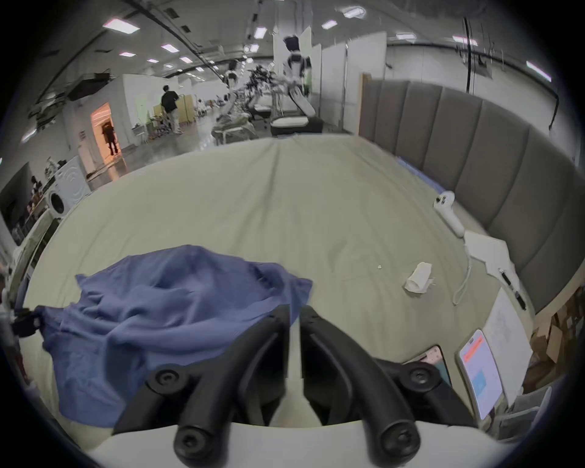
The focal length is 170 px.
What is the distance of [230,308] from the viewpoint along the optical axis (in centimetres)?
18.5

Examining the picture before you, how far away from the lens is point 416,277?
0.641 feet

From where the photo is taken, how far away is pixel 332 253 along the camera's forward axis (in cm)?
25.3

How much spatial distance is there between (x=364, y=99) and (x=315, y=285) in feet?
3.057

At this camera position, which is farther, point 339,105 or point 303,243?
point 339,105

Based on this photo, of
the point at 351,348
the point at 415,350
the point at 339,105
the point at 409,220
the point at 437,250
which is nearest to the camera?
the point at 351,348

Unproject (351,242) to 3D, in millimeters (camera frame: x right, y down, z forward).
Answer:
(94, 14, 267)

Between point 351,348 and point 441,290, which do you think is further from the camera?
point 441,290

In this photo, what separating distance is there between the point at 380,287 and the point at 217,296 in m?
0.211

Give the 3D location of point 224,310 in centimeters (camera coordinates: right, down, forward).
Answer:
(-8.1, 9.0, 18.2)

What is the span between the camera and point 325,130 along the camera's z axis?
8.686 ft

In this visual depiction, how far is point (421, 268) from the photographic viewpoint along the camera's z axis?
200mm

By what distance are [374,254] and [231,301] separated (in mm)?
216

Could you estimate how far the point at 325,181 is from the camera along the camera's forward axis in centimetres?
40.9

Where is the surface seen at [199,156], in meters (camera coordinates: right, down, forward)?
(-0.377, -0.316, 0.593)

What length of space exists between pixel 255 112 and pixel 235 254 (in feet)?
13.991

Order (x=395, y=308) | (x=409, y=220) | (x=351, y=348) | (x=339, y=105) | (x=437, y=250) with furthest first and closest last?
(x=339, y=105) > (x=409, y=220) > (x=437, y=250) > (x=395, y=308) > (x=351, y=348)

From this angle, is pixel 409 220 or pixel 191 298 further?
pixel 409 220

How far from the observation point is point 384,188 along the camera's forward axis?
393 millimetres

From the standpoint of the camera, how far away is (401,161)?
541 millimetres

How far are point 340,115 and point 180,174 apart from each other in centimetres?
306.0

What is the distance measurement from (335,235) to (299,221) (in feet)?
0.223

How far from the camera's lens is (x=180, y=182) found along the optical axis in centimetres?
43.6
